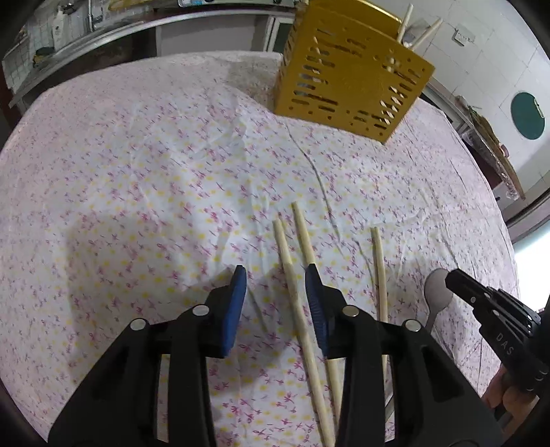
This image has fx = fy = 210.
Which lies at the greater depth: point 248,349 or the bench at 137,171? The bench at 137,171.
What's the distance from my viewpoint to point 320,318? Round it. 3 inches.
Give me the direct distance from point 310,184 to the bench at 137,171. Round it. 6 inches.
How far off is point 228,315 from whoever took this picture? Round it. 3 inches.
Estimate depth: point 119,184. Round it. 5 inches.
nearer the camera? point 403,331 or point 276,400 Point 403,331.
